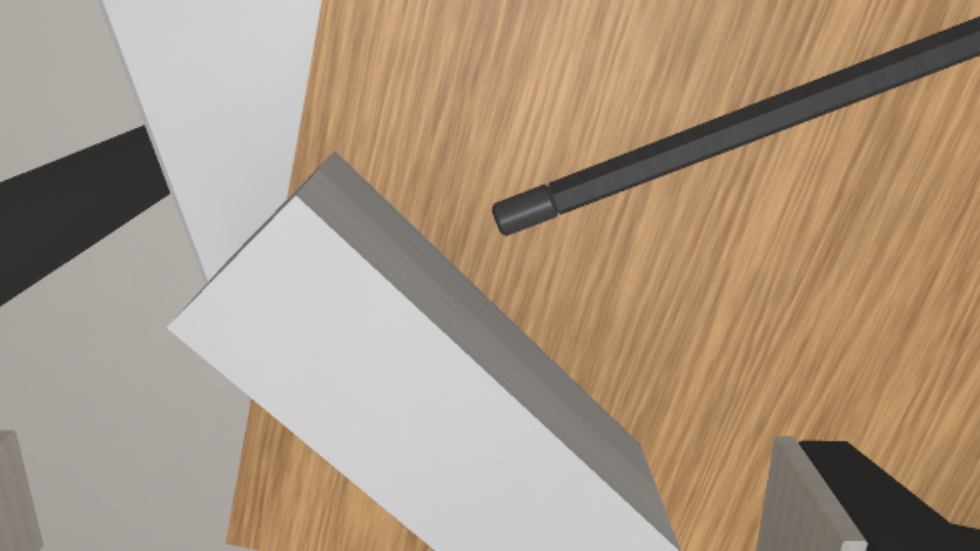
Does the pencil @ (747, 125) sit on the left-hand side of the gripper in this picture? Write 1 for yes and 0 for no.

0

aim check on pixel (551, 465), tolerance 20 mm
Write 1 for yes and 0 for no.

0

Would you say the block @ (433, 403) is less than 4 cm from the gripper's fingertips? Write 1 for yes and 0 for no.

0

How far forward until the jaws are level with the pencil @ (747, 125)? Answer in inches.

Approx. 4 in

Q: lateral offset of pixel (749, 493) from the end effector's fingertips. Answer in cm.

Right by 9 cm

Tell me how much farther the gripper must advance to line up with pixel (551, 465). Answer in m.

Approx. 0.06 m

